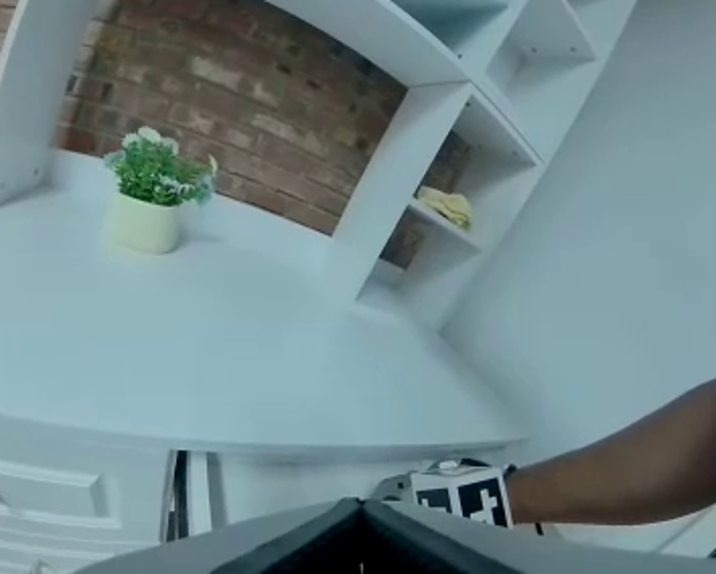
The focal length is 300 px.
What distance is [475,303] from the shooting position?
111.8cm

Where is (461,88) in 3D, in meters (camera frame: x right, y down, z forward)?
(0.193, -0.386, 0.541)

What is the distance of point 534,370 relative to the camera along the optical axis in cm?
84.6

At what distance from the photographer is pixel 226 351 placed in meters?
0.333

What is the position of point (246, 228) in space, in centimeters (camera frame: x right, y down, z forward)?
(-25.7, -14.2, 69.8)

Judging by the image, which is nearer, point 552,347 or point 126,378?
point 126,378

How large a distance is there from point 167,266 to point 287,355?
0.813 feet

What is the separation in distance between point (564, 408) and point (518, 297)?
40.0cm

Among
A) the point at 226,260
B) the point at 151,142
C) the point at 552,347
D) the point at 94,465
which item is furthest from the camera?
the point at 552,347

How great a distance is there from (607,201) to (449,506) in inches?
40.67

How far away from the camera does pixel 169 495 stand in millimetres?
233

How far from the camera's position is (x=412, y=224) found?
99.4 cm

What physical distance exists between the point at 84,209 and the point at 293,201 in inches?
19.21

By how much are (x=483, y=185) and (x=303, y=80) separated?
52.1cm

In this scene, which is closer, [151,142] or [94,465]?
[94,465]

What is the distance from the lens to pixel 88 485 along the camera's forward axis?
188 mm

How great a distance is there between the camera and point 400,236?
3.218 ft

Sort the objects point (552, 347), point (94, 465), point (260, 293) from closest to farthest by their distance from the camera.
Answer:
point (94, 465), point (260, 293), point (552, 347)

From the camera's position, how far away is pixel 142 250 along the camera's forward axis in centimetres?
44.1

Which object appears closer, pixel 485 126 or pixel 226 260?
pixel 226 260

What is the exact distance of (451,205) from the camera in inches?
26.38

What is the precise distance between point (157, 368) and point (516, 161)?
850 mm

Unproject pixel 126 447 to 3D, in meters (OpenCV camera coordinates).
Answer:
(-0.192, 0.123, 0.192)
